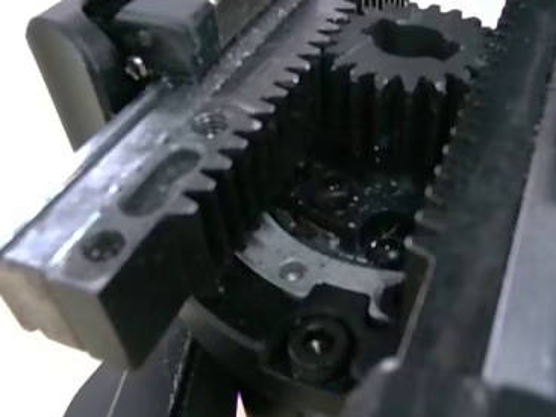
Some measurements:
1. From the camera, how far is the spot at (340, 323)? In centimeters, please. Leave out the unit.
6.0
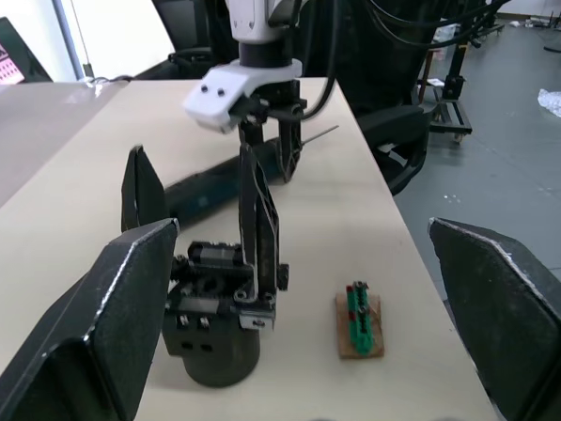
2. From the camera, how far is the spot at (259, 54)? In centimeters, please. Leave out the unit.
32.0
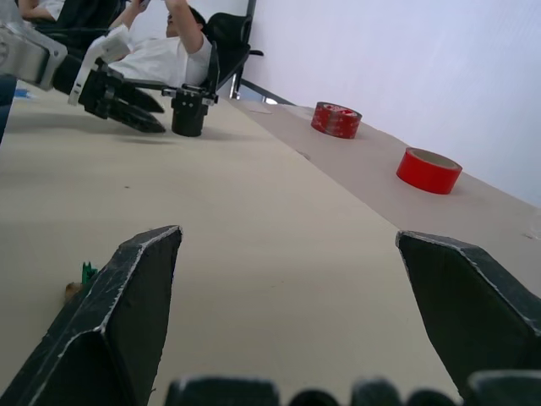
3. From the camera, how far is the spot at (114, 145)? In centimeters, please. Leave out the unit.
39.5
